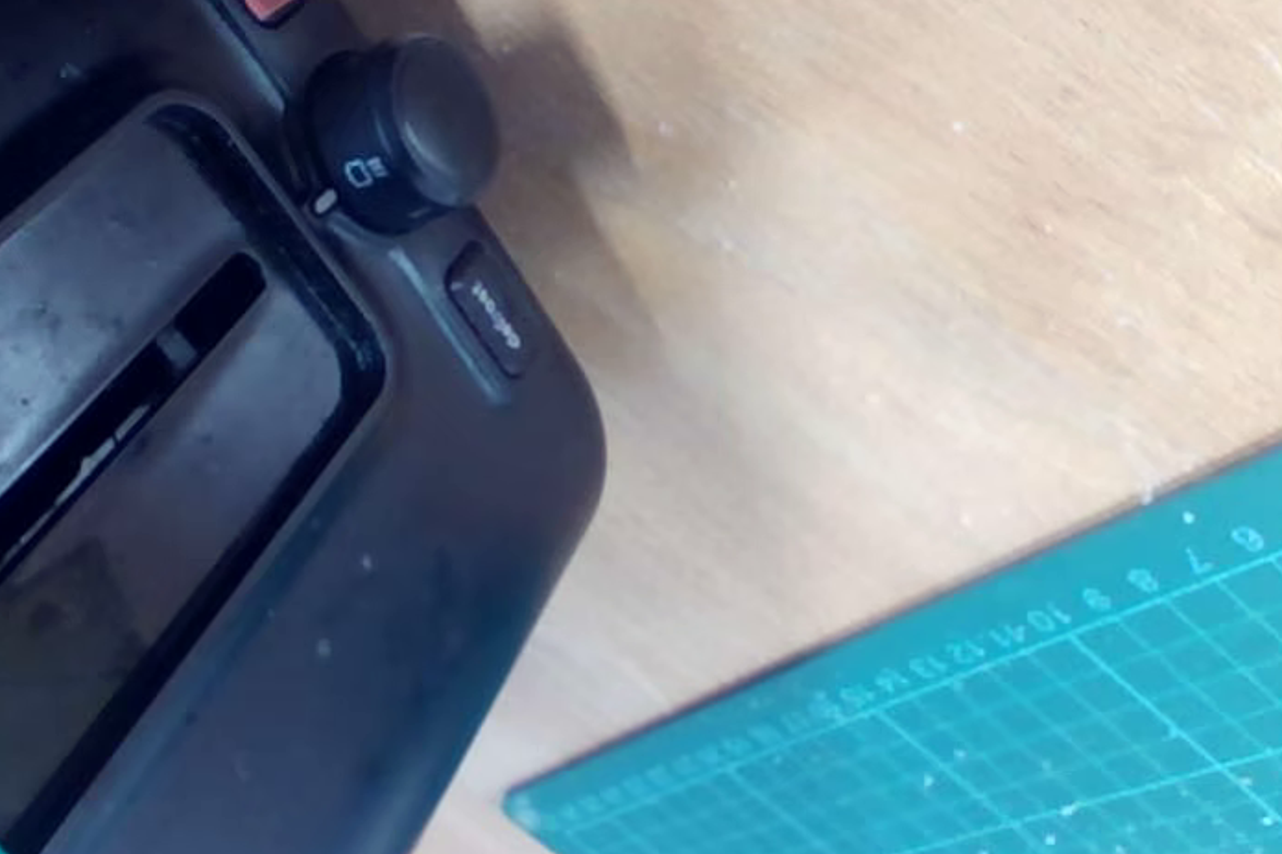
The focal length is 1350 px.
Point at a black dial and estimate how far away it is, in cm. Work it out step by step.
Pixel: (399, 104)
Endpoints: (319, 163), (490, 99)
Size in the image = √((490 - 319)² + (163 - 99)²) = 183 px
Real size ≈ 3.8 cm
Distance from the camera = focal length · real size / size in the image = 1350 · 3.8 / 183 = 28.0 cm
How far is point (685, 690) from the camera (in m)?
0.455
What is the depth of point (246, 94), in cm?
25.7
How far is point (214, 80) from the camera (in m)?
0.252
